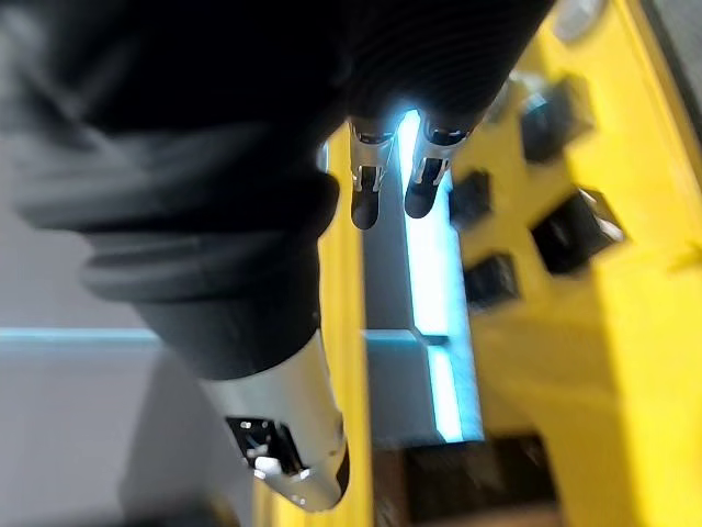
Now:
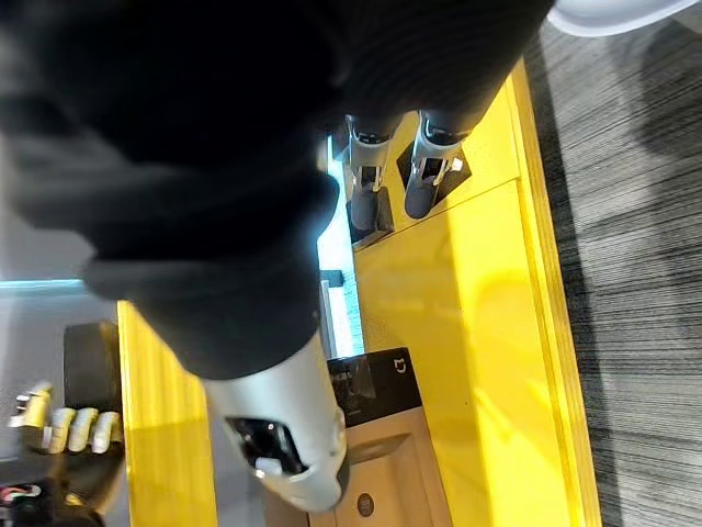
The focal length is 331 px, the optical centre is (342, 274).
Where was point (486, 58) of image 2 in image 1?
on the gripper
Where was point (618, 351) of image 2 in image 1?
out of view
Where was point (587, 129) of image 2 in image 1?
out of view
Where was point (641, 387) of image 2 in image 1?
out of view
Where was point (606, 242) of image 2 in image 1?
out of view
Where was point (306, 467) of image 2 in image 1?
on the gripper
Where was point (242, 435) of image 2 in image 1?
on the gripper
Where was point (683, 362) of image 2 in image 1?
out of view
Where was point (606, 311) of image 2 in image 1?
out of view
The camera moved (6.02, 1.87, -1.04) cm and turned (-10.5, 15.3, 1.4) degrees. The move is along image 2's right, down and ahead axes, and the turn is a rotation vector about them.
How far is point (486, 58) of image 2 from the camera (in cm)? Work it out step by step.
In image 1: it moves with the camera, so can't triangulate
Depth by eye ≈ 6.5 cm
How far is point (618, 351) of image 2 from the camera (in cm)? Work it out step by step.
In image 1: out of view, so can't triangulate
Depth by eye ≈ 50.5 cm
